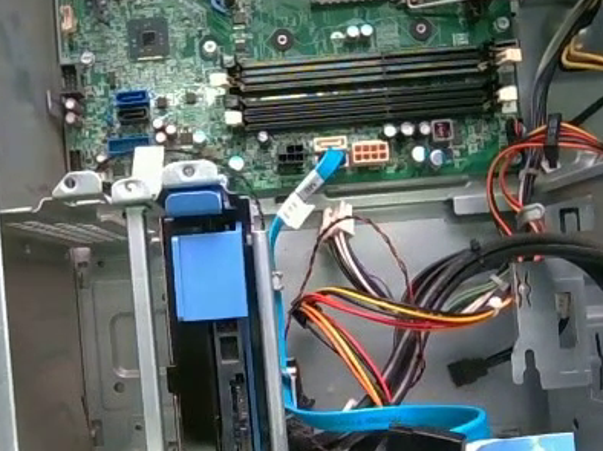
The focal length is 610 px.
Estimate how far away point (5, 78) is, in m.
0.259
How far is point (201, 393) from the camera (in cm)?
18.9
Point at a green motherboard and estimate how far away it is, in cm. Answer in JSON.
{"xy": [173, 26], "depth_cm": 32.9}
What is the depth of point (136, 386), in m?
0.341
